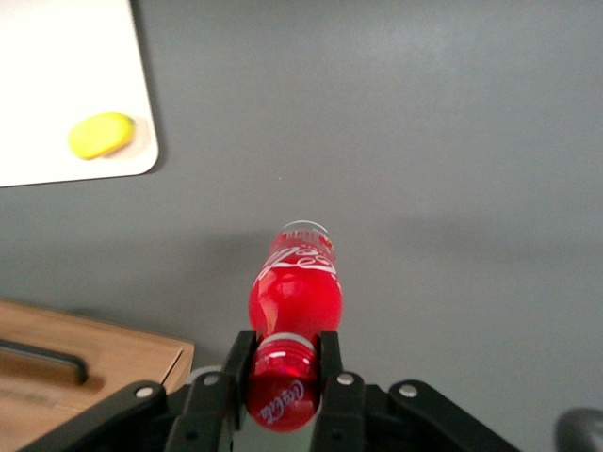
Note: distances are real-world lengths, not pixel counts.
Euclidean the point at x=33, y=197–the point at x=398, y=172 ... 501mm
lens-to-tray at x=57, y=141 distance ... 472mm
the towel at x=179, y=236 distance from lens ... no towel in view
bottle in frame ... yep
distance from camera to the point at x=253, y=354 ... 142mm
